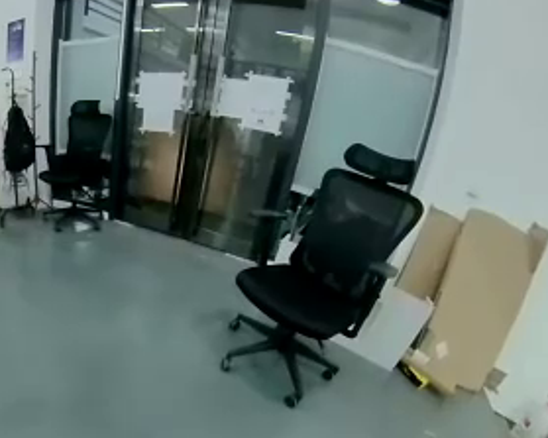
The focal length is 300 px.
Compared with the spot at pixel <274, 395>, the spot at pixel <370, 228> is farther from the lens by 23 centimeters.
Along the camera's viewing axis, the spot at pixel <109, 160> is 265 centimeters out.
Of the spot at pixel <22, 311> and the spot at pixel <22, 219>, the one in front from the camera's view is the spot at pixel <22, 311>.
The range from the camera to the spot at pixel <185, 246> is 274 centimeters.
